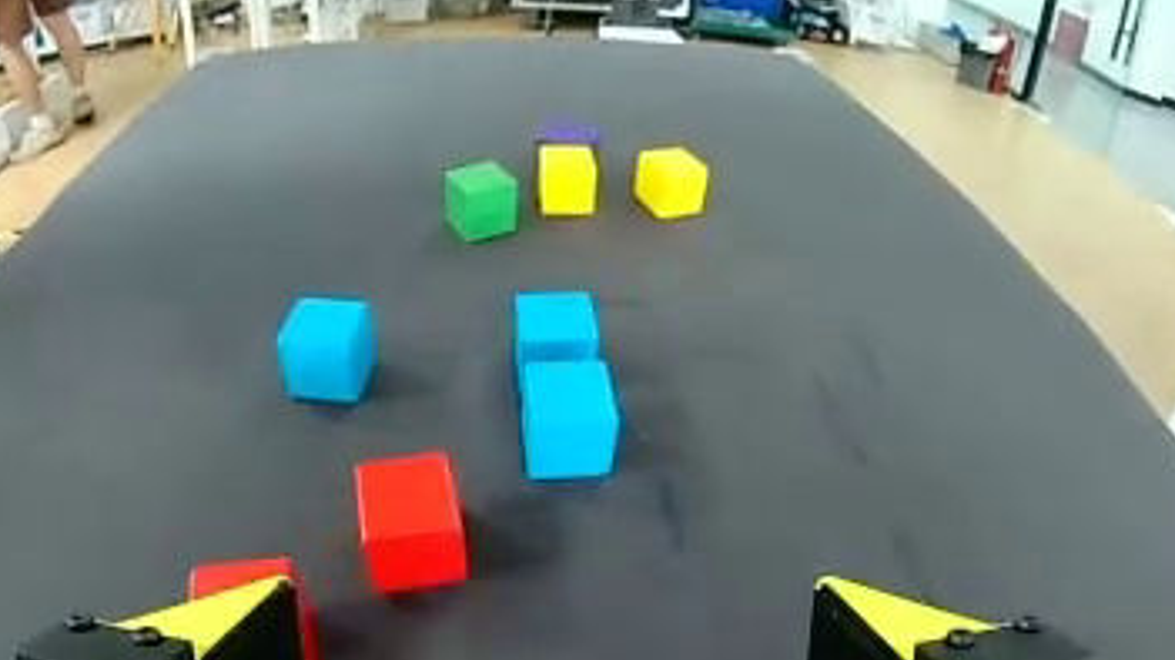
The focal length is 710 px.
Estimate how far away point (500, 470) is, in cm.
25.1
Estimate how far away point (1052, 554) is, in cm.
22.6
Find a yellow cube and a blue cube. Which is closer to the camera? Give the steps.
Yellow cube: pixel (667, 179), depth ≈ 39.5 cm
Blue cube: pixel (326, 346), depth ≈ 25.5 cm
Comparison: 25.5 < 39.5
Answer: blue cube
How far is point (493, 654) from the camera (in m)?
0.19
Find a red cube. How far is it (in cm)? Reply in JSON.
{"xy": [413, 547], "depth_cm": 19.6}
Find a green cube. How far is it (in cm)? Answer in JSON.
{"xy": [480, 189], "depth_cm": 36.1}
